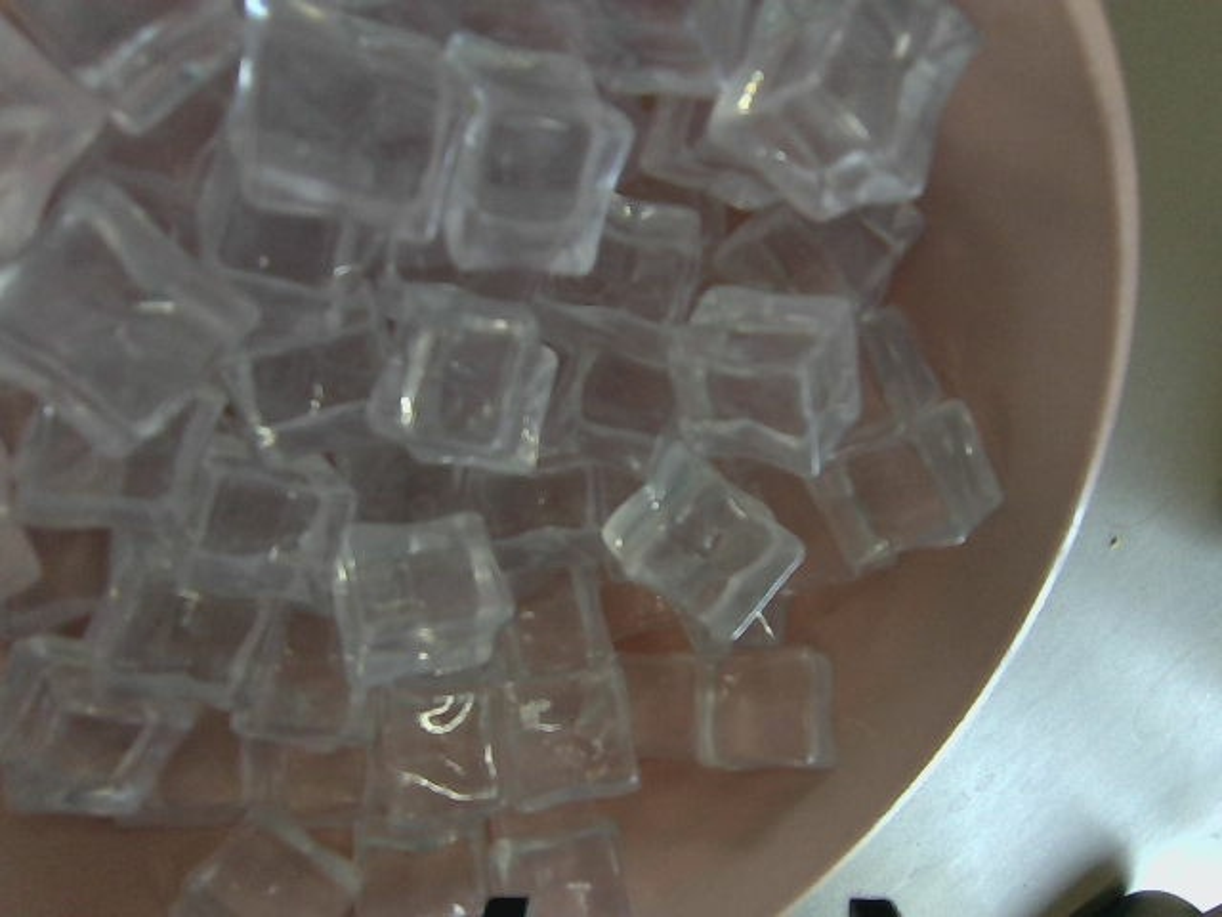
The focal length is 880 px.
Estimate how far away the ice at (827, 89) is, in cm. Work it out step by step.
Actual span ≈ 2.7 cm
Endpoints: (742, 58), (935, 130)
Span in pixels = sqrt((935 - 742)^2 + (130 - 58)^2) = 206 px
Distance = focal length * actual span / span in pixels = 880 * 2.7 / 206 = 11.5 cm
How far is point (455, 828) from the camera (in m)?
0.164
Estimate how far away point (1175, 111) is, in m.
0.251
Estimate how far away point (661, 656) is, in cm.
18.1
